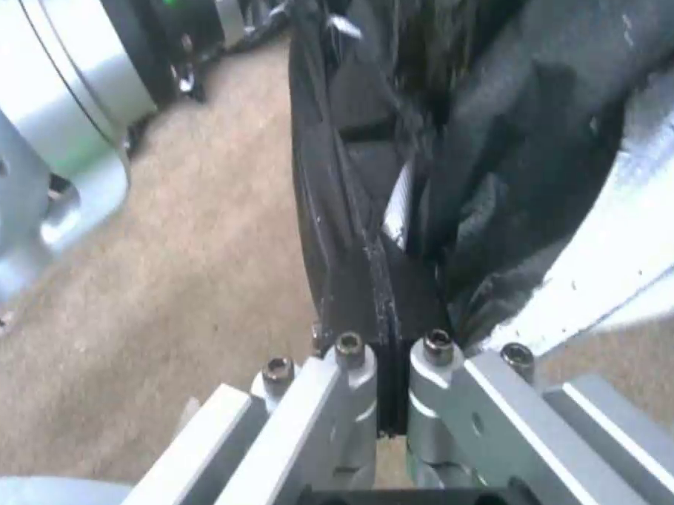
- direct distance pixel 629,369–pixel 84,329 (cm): 91.2
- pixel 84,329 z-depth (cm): 68.8
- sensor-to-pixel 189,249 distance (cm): 71.7
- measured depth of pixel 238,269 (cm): 66.9
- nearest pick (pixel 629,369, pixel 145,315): pixel 629,369
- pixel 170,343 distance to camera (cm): 63.7
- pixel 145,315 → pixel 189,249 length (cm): 12.3
